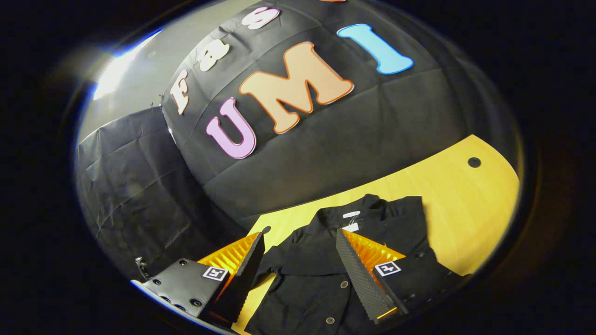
What's the depth of the spot at (269,84) in this frame? About 46.9cm.
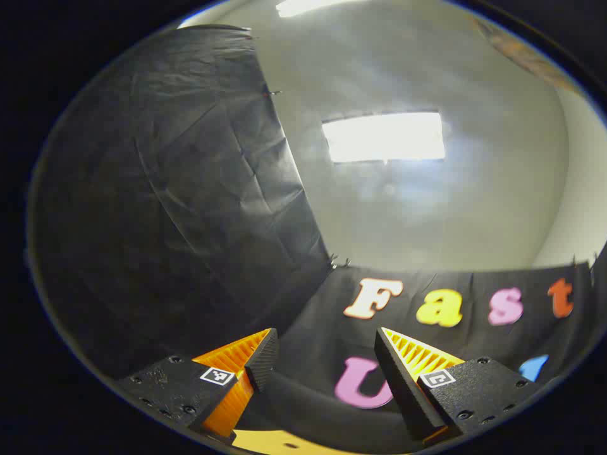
What's the depth of the spot at (312,154) in this frame? About 81.8cm.
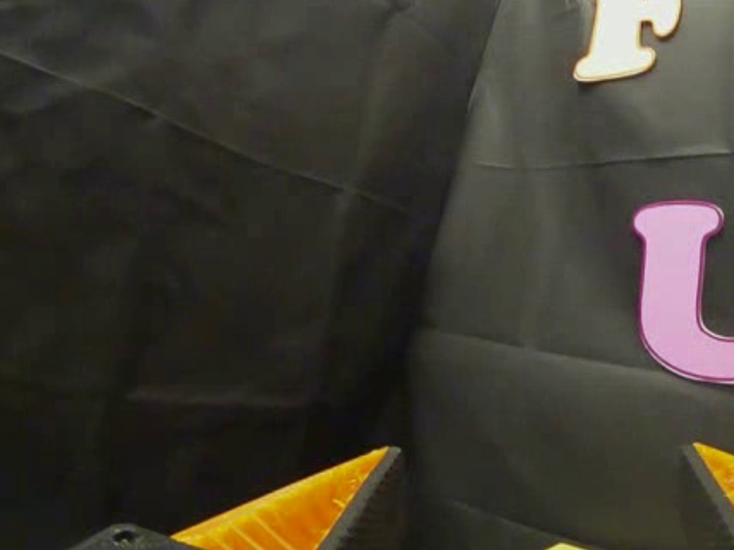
What's the depth of the spot at (623,391) in this frame? About 67.3cm.
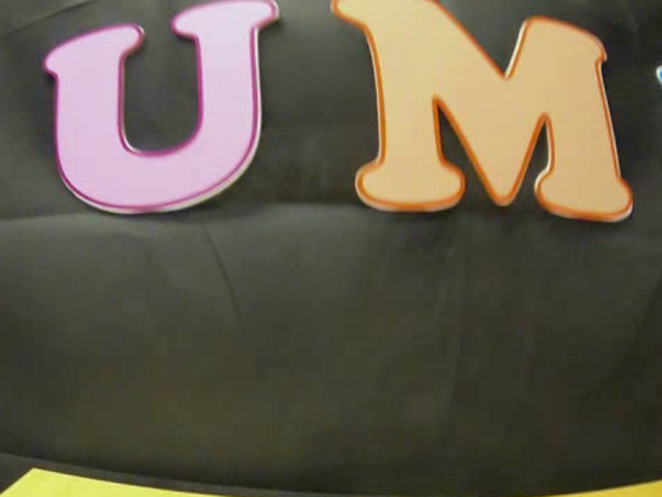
What's the depth of the spot at (378,39) in this frame? About 42.1cm.
